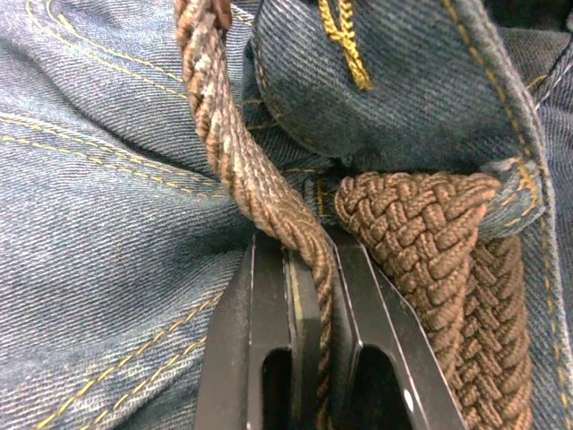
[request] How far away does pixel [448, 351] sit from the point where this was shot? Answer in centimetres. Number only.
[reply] 6.5
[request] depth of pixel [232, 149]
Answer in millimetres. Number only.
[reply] 61
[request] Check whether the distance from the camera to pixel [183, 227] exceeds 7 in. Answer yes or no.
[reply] No
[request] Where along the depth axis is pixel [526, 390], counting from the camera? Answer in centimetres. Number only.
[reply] 6.9
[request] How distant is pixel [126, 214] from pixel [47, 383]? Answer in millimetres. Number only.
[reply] 36
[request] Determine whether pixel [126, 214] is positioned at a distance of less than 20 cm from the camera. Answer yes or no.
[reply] Yes
